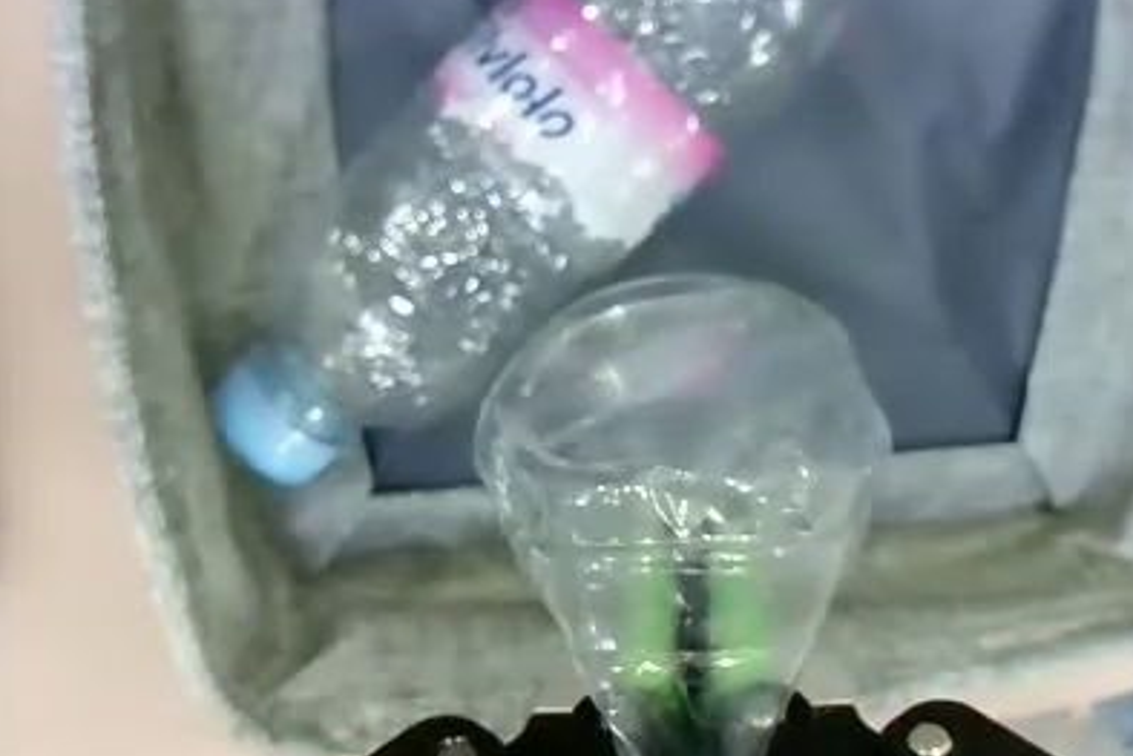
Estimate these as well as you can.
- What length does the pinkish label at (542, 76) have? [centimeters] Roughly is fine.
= 5
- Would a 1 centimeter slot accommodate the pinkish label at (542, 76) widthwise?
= No.
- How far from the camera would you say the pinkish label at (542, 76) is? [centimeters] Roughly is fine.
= 20
